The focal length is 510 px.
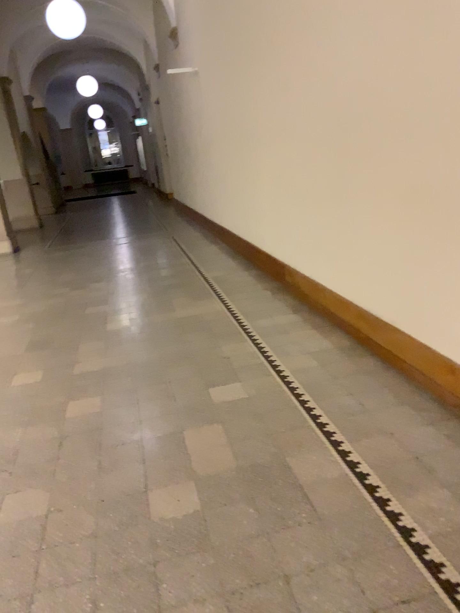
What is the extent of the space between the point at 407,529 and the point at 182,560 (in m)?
0.77

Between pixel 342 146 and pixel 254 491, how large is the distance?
7.01ft

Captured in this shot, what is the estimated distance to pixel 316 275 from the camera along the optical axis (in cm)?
401

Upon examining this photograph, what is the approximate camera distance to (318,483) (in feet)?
6.61

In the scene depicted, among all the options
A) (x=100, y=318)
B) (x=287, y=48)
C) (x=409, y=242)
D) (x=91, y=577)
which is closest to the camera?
(x=91, y=577)

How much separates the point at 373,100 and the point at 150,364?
2.06 meters

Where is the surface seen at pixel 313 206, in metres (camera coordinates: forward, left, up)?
(3.79, -0.63, 0.70)

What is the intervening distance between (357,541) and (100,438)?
135cm

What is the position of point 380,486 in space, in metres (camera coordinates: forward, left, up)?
(1.95, -0.58, -0.71)

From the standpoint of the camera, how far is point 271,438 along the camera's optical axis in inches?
93.1

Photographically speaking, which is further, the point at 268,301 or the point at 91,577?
the point at 268,301

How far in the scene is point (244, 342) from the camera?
11.6ft

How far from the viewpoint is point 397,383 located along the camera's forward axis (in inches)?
108

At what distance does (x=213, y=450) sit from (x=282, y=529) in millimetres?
591

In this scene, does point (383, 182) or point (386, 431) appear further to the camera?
point (383, 182)

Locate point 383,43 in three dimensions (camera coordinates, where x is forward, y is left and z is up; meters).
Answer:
(2.53, -0.77, 1.28)

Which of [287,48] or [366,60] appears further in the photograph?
[287,48]

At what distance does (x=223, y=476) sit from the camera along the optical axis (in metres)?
2.13

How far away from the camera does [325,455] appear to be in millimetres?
2188

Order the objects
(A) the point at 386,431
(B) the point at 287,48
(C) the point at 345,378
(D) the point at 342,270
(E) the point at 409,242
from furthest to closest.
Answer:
(B) the point at 287,48
(D) the point at 342,270
(C) the point at 345,378
(E) the point at 409,242
(A) the point at 386,431

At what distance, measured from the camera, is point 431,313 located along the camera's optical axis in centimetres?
252

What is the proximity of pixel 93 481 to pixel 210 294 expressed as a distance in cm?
269

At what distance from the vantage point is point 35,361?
361cm
